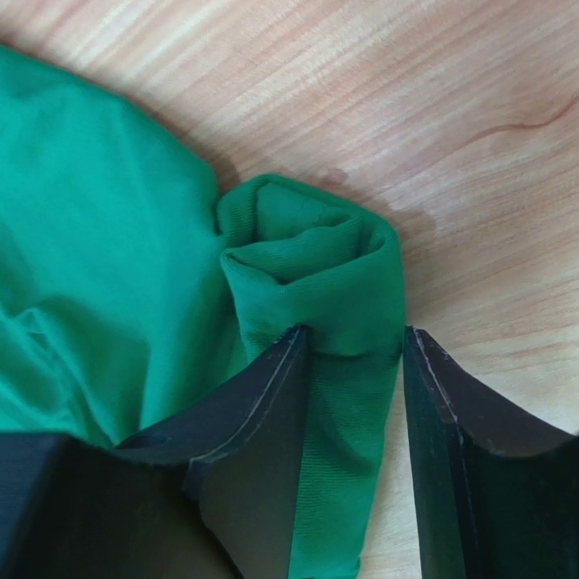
Tell me whether the jaws would still fall short of the green cloth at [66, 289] once pushed 30 mm along their axis. Write 1 for yes and 0 for no. -> 1
The gripper must shift which way to line up with the green cloth, left or right? Tell me briefly. -> The answer is left.
